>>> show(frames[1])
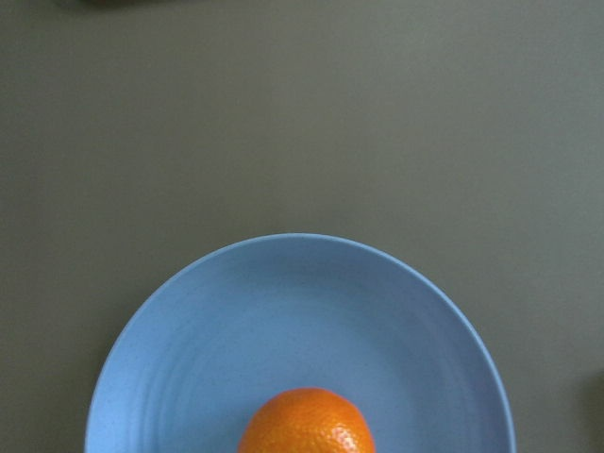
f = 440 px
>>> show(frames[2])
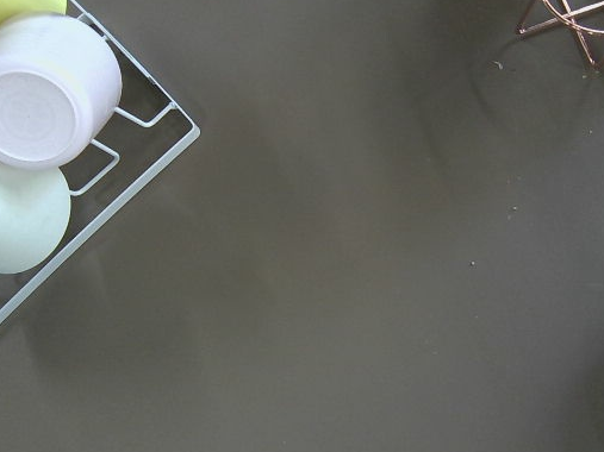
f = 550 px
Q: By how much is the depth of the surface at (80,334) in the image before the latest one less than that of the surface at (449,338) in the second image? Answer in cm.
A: 10.1 cm
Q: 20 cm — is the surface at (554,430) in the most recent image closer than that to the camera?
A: Nope
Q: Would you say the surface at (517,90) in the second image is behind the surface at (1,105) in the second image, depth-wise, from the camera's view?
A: Yep
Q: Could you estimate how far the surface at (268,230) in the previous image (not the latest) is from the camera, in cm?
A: Approximately 28.0 cm
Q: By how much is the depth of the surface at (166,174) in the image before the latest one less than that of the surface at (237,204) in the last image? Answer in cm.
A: 11.8 cm
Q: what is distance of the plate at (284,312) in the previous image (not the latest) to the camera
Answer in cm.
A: Approximately 26.6 cm
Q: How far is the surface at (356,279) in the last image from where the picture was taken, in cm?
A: Approximately 39.2 cm
